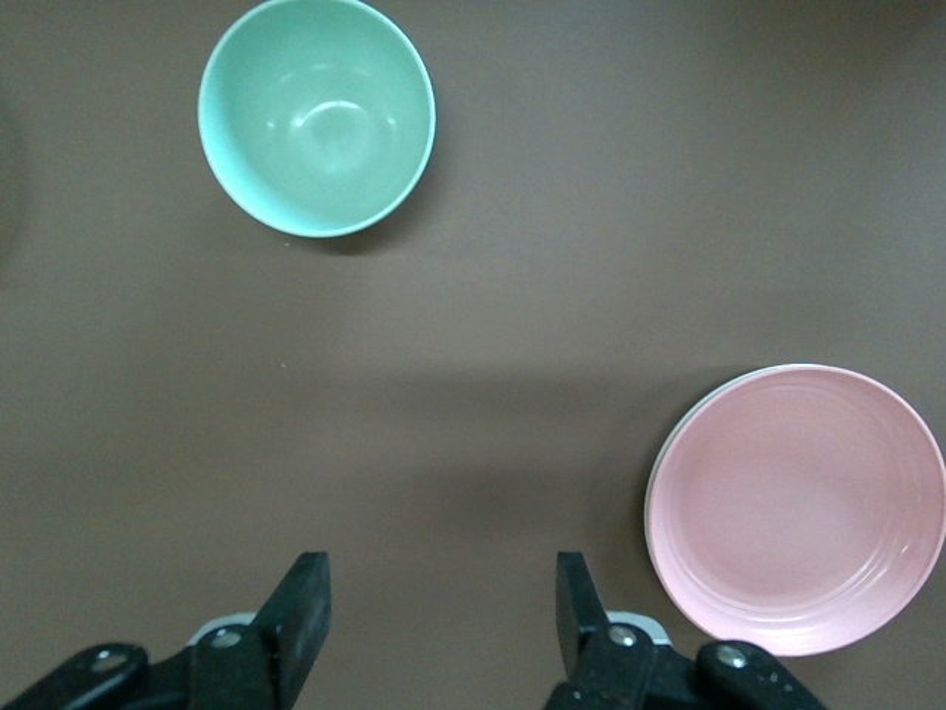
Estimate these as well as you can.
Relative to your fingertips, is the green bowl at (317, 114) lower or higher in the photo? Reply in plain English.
In the photo, the green bowl at (317, 114) appears higher than the fingertips.
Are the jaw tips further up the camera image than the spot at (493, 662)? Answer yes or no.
Yes.
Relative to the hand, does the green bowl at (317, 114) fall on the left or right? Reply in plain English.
From the hand's current position, the green bowl at (317, 114) is to the left.
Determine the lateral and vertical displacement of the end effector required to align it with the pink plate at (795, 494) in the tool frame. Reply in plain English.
To line the gripper up with the pink plate at (795, 494) in its own frame, it should move 23.2 cm to the right and 5.1 cm down.
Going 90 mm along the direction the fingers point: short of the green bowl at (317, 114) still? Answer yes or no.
Yes.
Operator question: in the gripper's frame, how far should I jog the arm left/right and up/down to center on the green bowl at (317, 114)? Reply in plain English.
To center the green bowl at (317, 114) on the tool axis, the gripper moves 9.2 cm to the left and 20.1 cm up.
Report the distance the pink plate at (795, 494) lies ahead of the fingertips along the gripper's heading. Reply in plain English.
The gripper's remaining advance to be level with the pink plate at (795, 494) is 22.9 cm.
